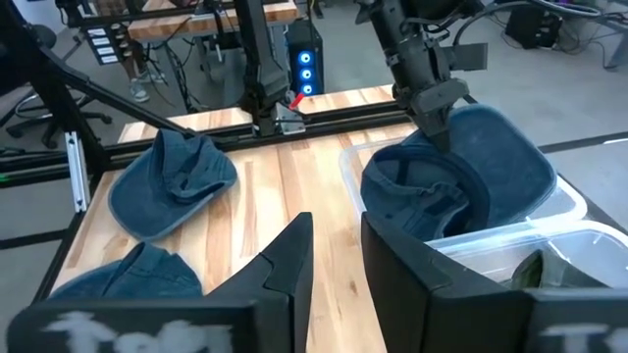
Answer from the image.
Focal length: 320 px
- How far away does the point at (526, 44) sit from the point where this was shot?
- That's 2975 mm.
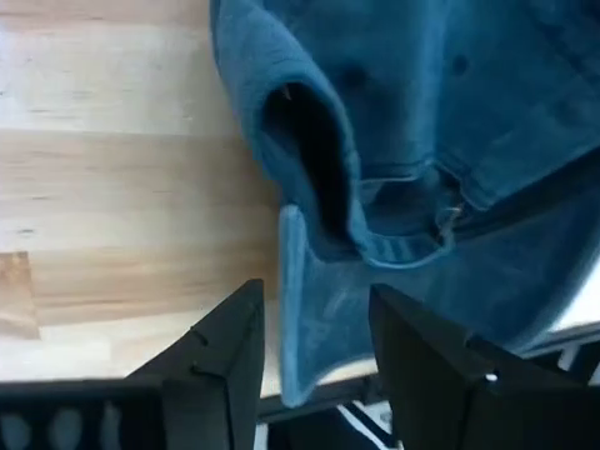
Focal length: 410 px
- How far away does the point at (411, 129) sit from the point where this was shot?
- That's 173 mm.
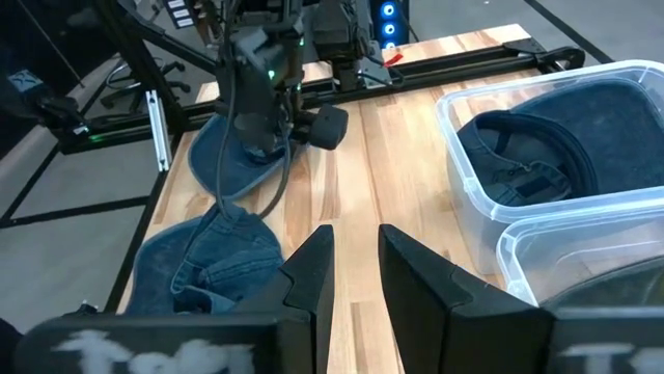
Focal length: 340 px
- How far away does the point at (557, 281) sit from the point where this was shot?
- That's 327 mm.
